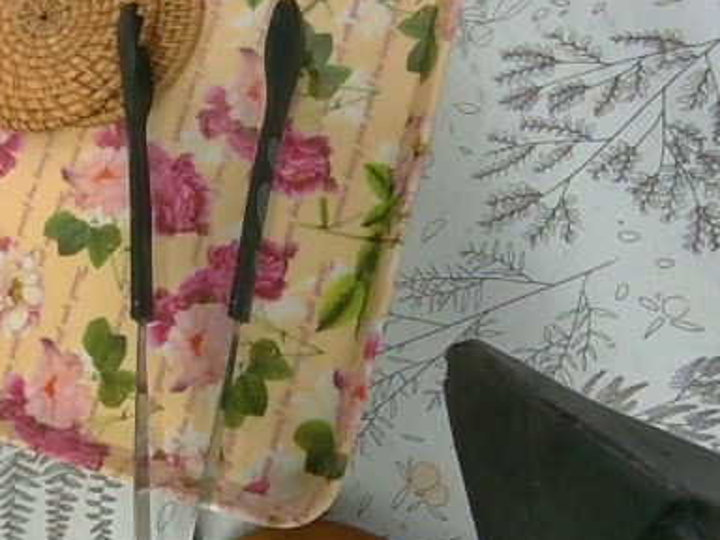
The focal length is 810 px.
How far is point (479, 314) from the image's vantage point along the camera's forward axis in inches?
12.34

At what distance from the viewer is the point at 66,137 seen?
342 mm

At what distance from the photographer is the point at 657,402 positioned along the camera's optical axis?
0.301m

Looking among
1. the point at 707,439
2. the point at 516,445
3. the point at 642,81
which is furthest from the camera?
the point at 642,81

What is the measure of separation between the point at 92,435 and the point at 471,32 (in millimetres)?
222

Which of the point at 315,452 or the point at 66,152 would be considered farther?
the point at 66,152

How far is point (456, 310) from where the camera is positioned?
12.38 inches

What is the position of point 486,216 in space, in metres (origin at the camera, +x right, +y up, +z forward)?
(0.046, 0.020, 0.321)

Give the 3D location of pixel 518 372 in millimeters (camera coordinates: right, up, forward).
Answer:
(23, -15, 128)

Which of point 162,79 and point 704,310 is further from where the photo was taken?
point 162,79

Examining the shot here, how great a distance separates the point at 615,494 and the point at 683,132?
0.255 meters

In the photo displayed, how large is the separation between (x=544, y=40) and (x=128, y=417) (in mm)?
221

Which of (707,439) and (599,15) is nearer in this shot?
(707,439)

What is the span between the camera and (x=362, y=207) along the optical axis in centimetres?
32.3

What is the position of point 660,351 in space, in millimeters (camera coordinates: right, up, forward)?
(103, -28, 304)

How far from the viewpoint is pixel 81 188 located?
1.101 feet

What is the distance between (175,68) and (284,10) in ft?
0.217

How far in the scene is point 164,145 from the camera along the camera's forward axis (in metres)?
0.335

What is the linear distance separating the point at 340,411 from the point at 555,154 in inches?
4.97

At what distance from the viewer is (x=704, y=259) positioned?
0.309 meters

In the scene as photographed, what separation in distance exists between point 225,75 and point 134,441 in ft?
0.510

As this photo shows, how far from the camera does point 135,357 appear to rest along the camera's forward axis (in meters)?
0.319

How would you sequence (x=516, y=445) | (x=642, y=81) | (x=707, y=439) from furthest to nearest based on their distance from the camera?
(x=642, y=81), (x=707, y=439), (x=516, y=445)
